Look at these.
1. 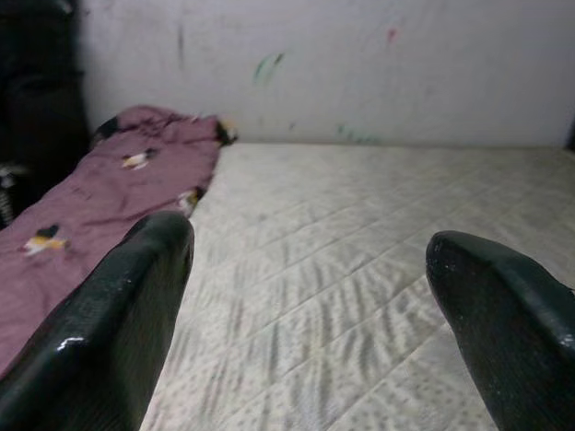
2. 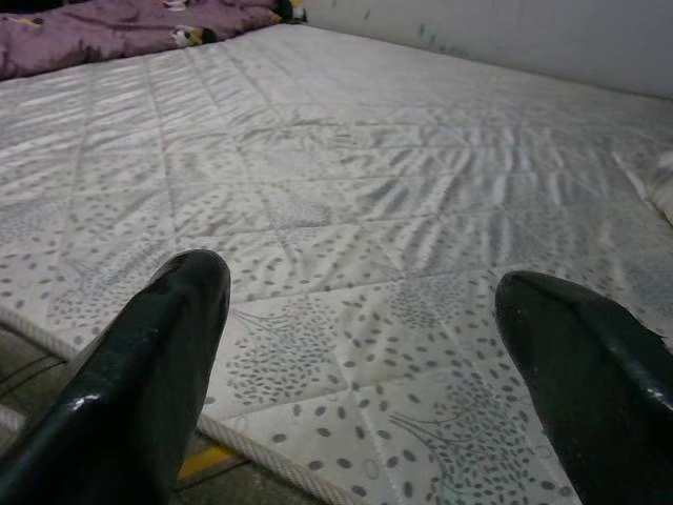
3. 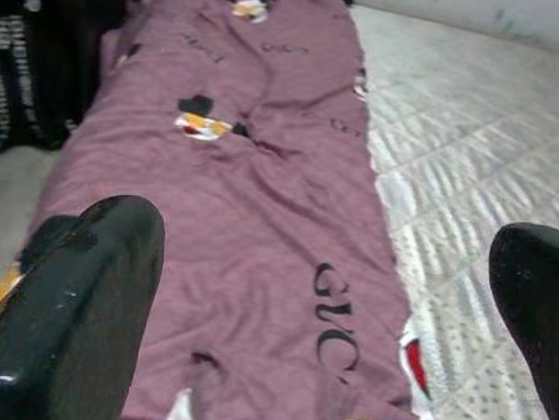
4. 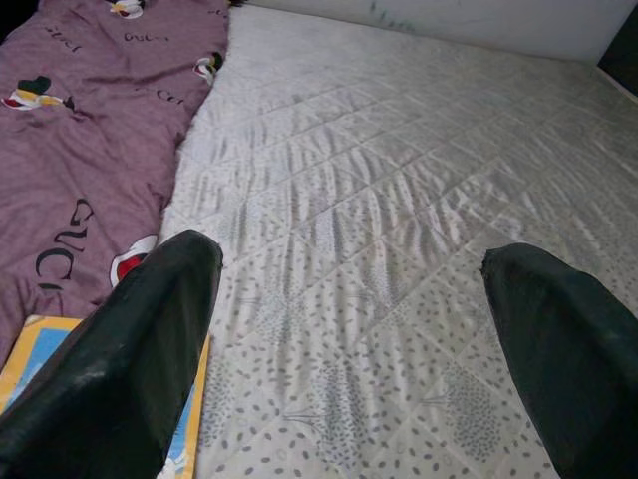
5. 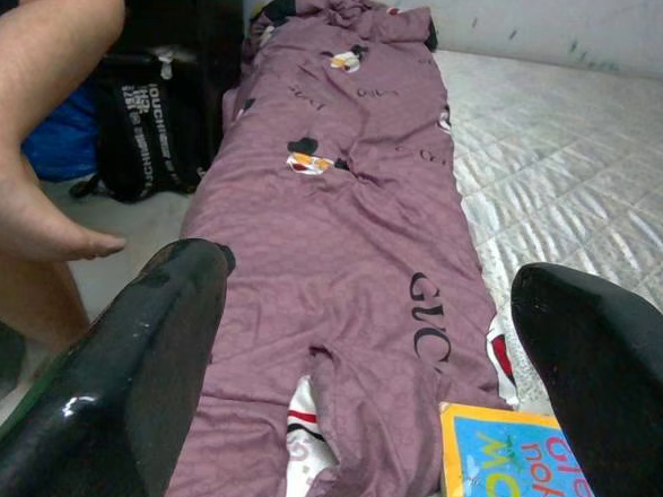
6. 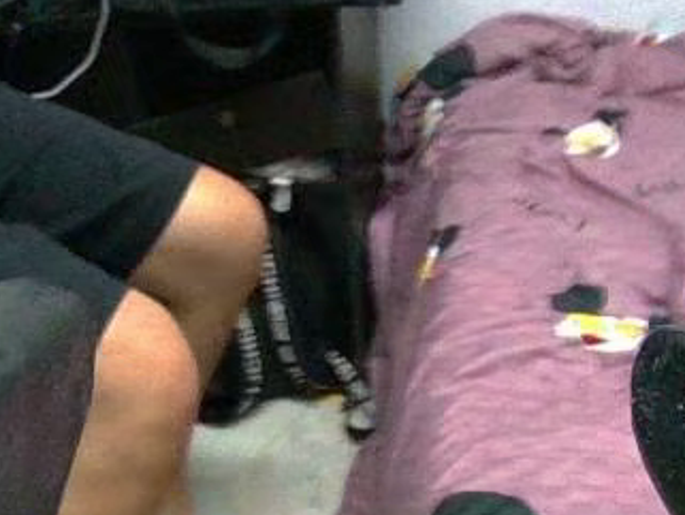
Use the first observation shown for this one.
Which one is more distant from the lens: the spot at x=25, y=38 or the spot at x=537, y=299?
The spot at x=25, y=38 is the farther one.
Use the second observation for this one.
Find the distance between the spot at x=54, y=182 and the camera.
That's 18.1 inches.
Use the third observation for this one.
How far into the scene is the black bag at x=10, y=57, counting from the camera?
Its depth is about 42.3 inches.
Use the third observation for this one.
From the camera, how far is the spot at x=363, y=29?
It's roughly 47.6 inches from the lens.
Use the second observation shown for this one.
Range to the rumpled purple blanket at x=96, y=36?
Approximately 34.5 inches.
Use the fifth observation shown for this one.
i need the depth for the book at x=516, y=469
It's 16.3 inches away.
